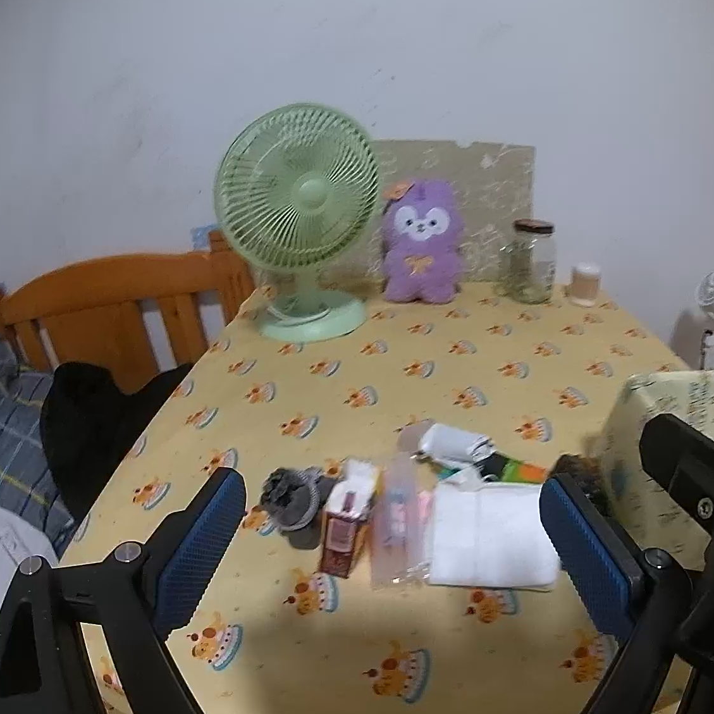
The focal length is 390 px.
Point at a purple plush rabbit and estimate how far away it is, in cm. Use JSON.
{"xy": [422, 225], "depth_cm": 62.0}
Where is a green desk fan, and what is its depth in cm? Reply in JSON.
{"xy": [296, 188], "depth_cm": 40.6}
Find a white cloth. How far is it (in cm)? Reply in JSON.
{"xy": [489, 539], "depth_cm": 22.4}
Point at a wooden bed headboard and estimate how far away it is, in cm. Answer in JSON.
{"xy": [88, 311], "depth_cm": 74.2}
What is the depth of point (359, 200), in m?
0.475
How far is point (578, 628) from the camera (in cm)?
18.4
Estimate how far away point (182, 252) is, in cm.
71.2
